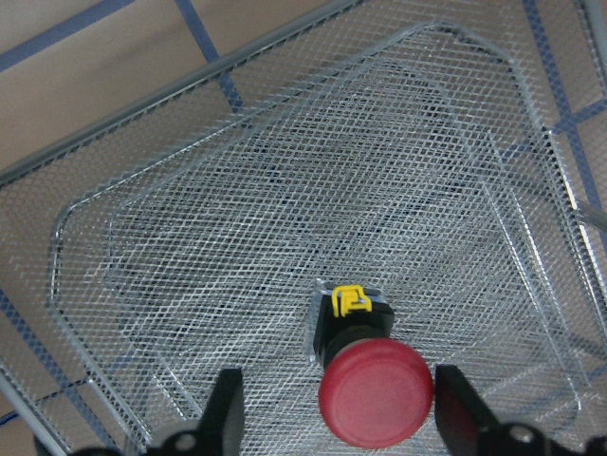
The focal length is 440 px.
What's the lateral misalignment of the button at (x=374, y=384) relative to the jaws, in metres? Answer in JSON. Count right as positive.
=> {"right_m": 0.013}
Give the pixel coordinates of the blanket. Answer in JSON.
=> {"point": null}
